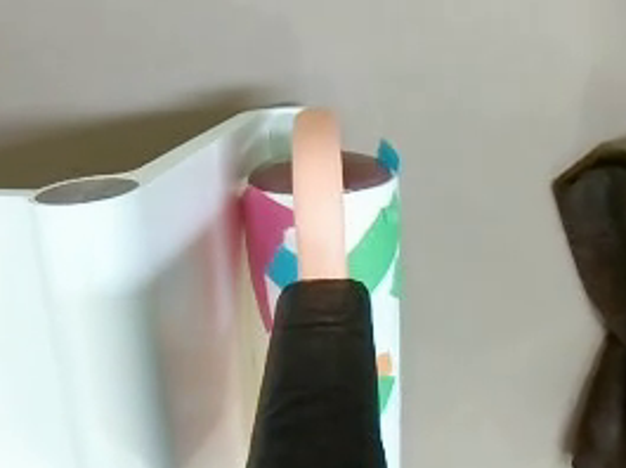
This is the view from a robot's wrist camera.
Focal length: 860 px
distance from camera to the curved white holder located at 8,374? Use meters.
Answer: 0.210 m.
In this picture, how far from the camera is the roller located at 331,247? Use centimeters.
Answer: 19.7 cm.
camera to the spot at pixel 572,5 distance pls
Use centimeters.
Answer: 31.1 cm.
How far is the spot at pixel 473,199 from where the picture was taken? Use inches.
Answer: 12.3 in.
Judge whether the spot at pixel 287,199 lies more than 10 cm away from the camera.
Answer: Yes.
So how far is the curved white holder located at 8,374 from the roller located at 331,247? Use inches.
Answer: 3.6 in.
